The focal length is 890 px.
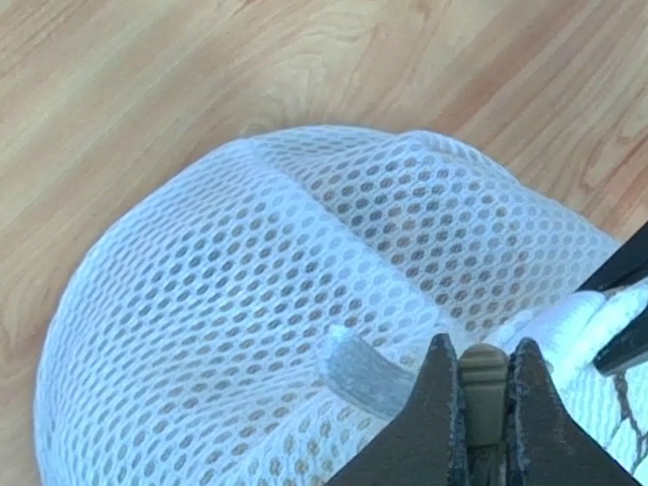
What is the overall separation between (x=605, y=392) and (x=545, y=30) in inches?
6.46

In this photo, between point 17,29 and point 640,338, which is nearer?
point 640,338

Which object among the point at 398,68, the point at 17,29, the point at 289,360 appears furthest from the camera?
the point at 398,68

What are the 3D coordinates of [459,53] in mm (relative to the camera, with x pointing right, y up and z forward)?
(48, 66, 307)

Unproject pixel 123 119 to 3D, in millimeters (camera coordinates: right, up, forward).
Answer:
(-59, 38, 284)

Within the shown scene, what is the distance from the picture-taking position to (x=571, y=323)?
174mm

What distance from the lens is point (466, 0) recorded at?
30.9 cm

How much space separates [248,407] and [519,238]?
0.258 ft

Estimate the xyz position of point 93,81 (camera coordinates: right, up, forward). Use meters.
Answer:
(-0.067, 0.049, 0.284)

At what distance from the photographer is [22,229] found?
0.276 m

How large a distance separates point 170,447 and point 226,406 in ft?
0.050

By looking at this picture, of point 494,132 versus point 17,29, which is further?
point 494,132

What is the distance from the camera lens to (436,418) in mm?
105

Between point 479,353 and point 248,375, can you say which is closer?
point 479,353

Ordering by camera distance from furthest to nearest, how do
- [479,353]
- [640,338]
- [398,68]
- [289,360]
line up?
[398,68]
[289,360]
[640,338]
[479,353]

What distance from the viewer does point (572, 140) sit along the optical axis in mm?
311

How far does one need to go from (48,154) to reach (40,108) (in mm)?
14

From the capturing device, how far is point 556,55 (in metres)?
0.314

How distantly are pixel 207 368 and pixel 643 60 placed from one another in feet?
0.689

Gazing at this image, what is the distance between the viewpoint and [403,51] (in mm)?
303

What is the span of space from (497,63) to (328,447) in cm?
17.8

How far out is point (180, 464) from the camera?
19.7 centimetres

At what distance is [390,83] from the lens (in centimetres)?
30.1
